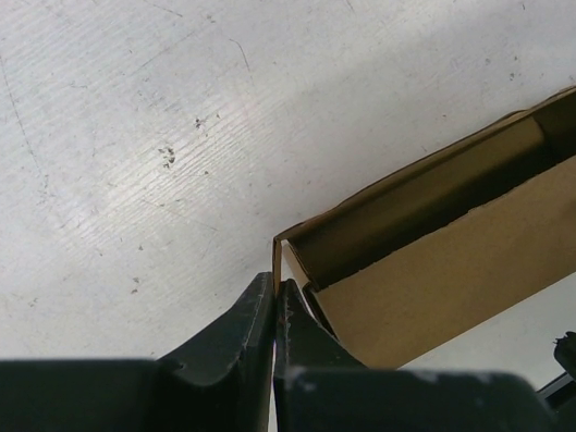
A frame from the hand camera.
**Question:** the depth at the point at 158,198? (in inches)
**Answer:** about 9.9 inches

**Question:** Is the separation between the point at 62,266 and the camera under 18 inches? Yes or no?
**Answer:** yes

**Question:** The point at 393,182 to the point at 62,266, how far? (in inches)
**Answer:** about 8.0 inches

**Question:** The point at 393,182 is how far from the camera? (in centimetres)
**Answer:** about 26.1 centimetres

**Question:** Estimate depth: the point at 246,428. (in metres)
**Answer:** about 0.068 metres

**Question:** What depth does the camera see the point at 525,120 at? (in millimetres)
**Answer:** about 267 millimetres

